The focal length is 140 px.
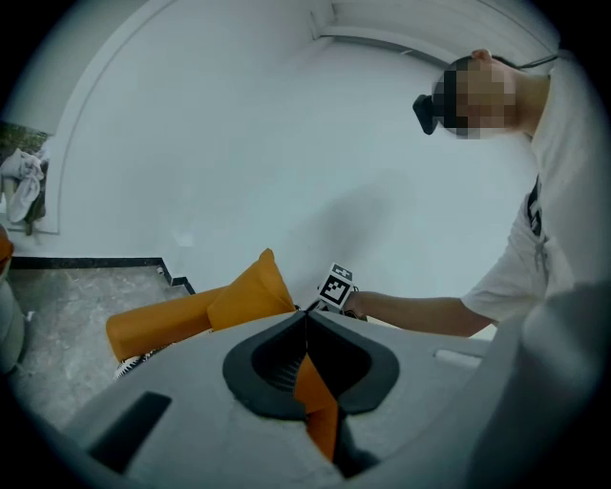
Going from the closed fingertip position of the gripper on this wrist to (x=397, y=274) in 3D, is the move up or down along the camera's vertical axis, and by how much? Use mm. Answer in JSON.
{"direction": "down", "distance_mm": 95}

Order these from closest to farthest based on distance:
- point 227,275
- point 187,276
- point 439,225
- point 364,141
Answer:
1. point 439,225
2. point 364,141
3. point 227,275
4. point 187,276

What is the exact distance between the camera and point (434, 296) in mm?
518

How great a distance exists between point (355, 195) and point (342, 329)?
0.667 metres

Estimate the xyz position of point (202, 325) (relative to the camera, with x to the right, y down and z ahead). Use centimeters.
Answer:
(-45.2, 36.4, 49.6)

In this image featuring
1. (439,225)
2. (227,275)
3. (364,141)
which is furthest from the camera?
(227,275)

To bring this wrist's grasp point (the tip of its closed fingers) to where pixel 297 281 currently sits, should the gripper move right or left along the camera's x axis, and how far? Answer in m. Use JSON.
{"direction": "left", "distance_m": 0.055}

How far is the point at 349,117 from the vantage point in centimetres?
66.1

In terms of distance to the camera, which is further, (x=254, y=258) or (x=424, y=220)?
(x=254, y=258)

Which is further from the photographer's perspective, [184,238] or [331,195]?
[184,238]

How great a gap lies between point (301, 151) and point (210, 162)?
0.666 metres

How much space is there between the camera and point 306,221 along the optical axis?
2.306 ft

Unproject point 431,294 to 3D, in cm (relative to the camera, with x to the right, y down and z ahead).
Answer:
(57.8, 24.7, 52.5)

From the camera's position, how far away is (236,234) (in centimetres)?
79.8

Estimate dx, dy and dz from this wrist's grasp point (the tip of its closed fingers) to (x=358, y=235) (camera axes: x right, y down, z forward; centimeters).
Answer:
(22.9, -8.2, 52.8)

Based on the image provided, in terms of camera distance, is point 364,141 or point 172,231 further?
point 172,231

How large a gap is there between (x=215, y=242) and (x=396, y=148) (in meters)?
1.183

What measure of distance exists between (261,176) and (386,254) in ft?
2.572

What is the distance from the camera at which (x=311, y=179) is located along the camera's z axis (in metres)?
0.703

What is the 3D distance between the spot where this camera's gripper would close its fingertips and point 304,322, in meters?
0.017

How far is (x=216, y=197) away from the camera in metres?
0.857

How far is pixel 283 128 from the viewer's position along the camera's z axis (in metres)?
0.759

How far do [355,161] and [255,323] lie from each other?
778 millimetres

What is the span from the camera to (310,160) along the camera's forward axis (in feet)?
2.323

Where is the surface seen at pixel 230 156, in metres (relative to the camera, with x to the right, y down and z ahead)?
(-0.525, -0.591, 0.842)

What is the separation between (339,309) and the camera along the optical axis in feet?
0.985

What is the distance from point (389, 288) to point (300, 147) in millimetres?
862
